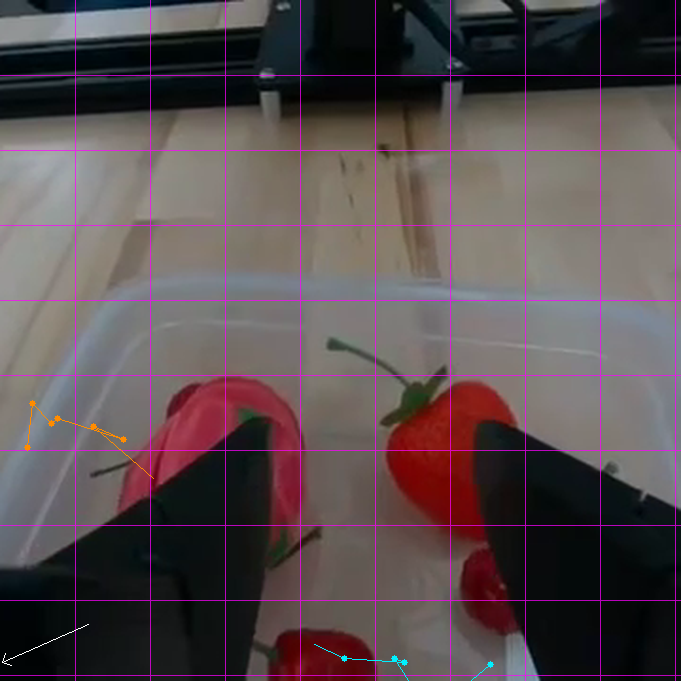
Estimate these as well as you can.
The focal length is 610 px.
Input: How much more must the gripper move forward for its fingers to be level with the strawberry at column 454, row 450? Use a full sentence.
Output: Moving straight along its axis, the tool tip reaches the level of the strawberry at column 454, row 450 after 2.1 inches.
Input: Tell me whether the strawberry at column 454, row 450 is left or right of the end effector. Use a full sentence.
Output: Compared with the jaws, the strawberry at column 454, row 450 is off to the right.
